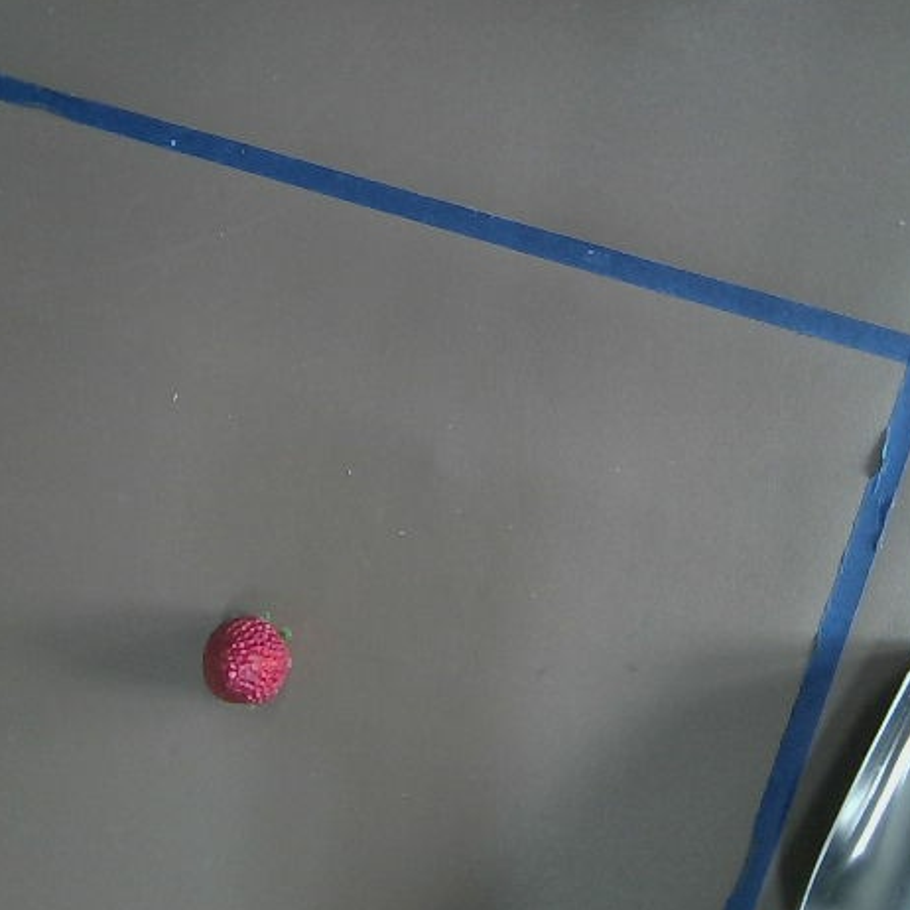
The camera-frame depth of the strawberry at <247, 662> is 31.6 cm.
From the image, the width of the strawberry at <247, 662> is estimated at 3.0 cm.
